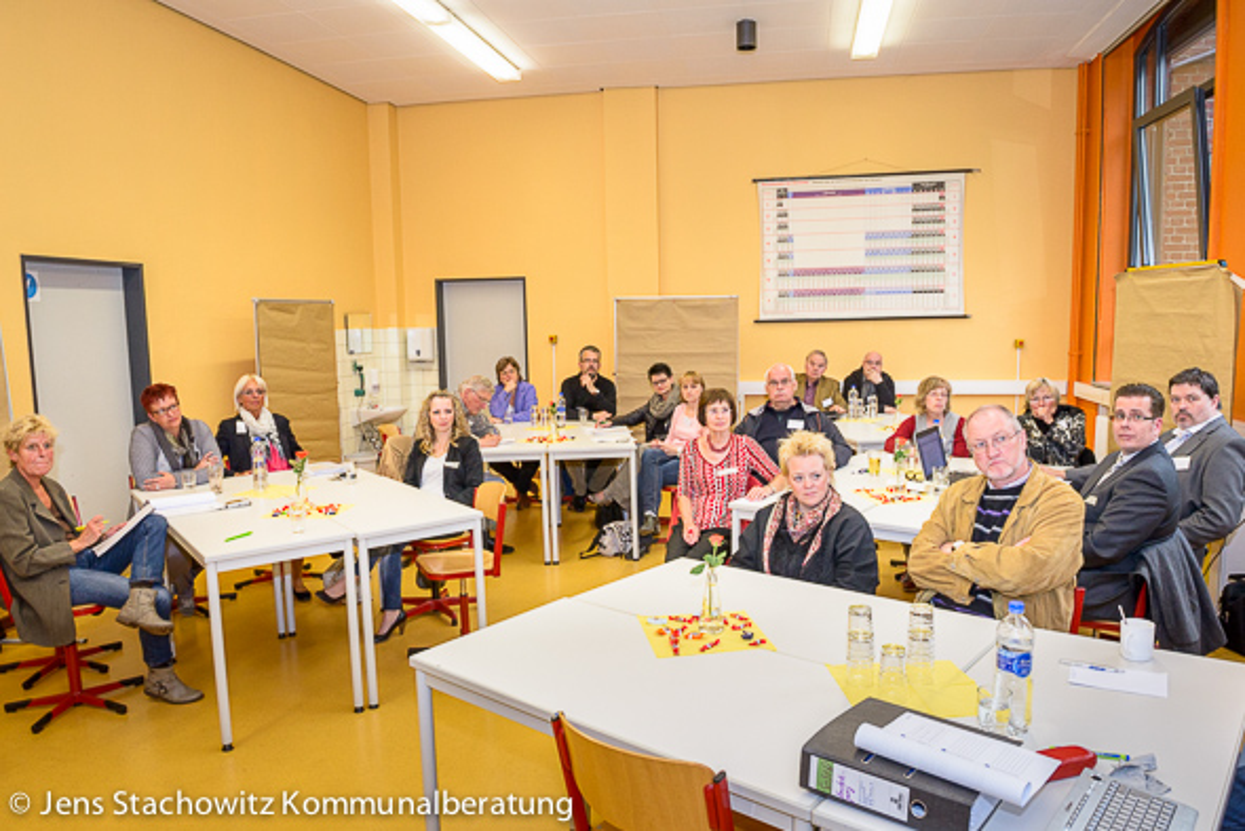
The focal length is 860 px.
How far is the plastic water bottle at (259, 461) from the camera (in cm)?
474.2
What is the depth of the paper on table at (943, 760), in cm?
155.0
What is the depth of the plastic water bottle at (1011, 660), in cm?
197.3
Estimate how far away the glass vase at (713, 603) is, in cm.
268.8
